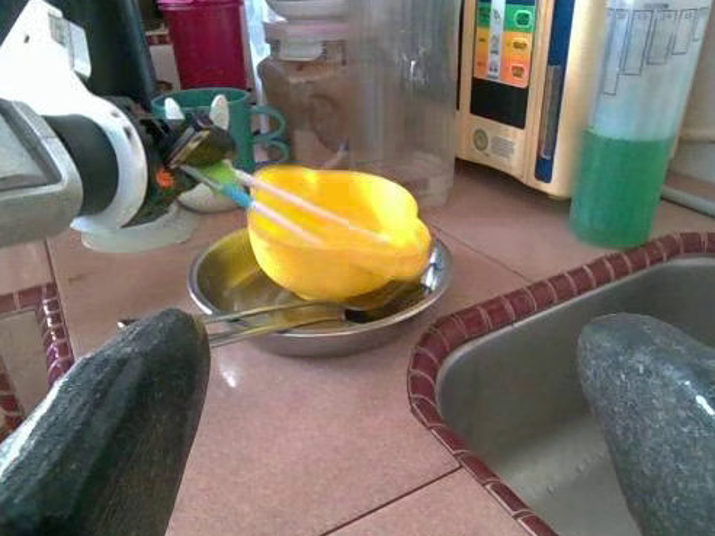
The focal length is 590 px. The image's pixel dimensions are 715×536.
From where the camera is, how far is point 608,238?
430 mm

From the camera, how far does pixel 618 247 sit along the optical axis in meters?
0.43

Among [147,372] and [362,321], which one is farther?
[362,321]

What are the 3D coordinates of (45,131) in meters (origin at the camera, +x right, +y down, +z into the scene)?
(-0.133, -0.058, 0.247)

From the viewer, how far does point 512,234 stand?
1.500ft

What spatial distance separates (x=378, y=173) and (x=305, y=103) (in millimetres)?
88

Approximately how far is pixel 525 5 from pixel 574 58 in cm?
6.3

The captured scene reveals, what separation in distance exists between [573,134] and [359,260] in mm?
214

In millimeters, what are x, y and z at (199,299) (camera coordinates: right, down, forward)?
(-90, 18, 327)

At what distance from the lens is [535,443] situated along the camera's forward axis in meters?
0.43

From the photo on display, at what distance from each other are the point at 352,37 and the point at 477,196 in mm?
173

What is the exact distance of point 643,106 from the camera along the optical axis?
0.38 m

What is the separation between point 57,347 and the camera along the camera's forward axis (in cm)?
34.3

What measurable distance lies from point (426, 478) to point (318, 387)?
80mm

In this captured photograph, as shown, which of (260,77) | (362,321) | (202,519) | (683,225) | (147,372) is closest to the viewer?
(147,372)

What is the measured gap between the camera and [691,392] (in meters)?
0.07

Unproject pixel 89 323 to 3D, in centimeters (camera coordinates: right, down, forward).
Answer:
(-17.2, 3.6, 36.6)

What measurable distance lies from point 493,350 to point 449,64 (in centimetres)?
22.7

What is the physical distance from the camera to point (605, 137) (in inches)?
15.87

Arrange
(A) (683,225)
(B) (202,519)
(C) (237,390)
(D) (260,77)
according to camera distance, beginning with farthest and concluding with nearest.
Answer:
(D) (260,77) > (A) (683,225) > (C) (237,390) > (B) (202,519)

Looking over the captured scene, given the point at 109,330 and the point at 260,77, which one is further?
the point at 260,77

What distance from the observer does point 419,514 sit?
0.23 metres

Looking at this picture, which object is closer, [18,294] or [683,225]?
[18,294]
